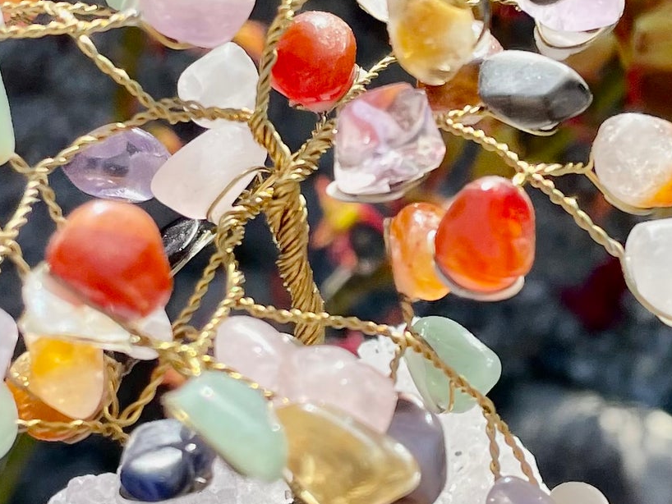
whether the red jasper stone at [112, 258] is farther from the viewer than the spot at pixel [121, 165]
nope
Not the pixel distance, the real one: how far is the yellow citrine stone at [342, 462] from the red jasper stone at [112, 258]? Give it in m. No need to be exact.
approx. 0.03 metres
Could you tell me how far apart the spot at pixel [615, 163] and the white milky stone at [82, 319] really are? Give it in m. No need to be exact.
approx. 0.06 metres
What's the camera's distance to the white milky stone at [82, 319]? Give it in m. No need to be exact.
approx. 0.15 metres
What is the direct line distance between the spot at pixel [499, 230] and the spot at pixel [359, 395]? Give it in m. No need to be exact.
approx. 0.02 metres
